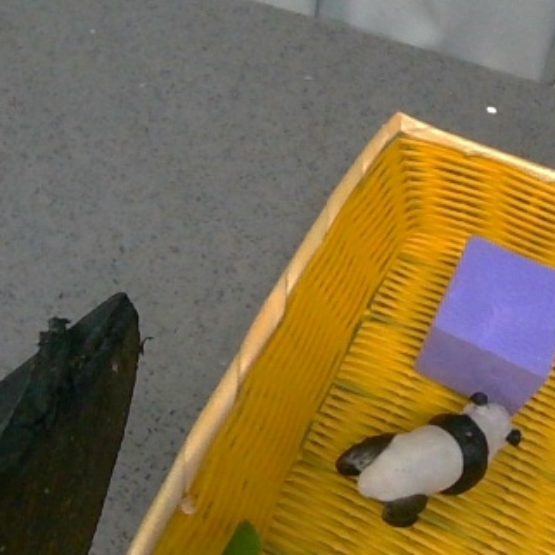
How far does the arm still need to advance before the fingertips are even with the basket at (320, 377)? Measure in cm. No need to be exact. 18 centimeters.
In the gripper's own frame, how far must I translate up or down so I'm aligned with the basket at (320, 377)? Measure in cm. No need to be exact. Down: 20 centimeters.
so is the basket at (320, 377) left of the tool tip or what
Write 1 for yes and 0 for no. 1
